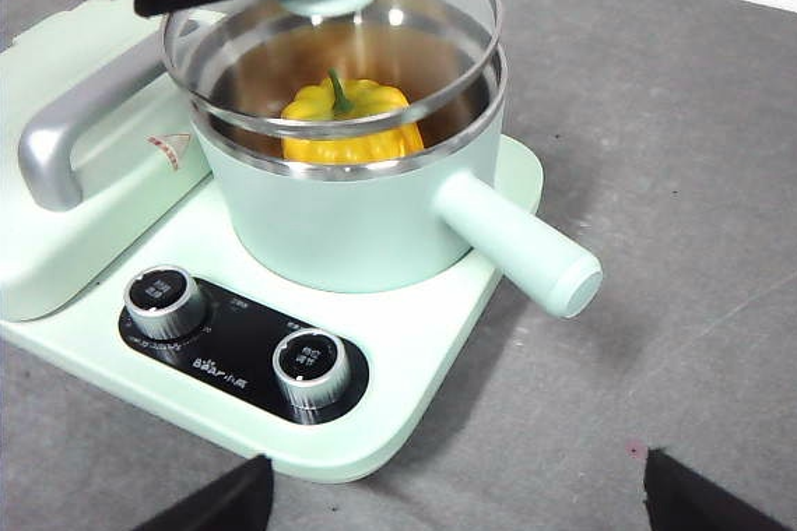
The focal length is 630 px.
You point straight at the steamer at [348, 220] after moving 5 centimeters to the left and 1 centimeter up.
Depth aside, aligning with the pumpkin at [351, 148] needs a move of 5 centimeters to the left and 4 centimeters up.
The forward distance from the fingertips along the gripper's pointing direction to the pumpkin at [351, 148] is 19 centimeters.
The approach depth from the fingertips to the steamer at [348, 220] is about 18 centimeters.
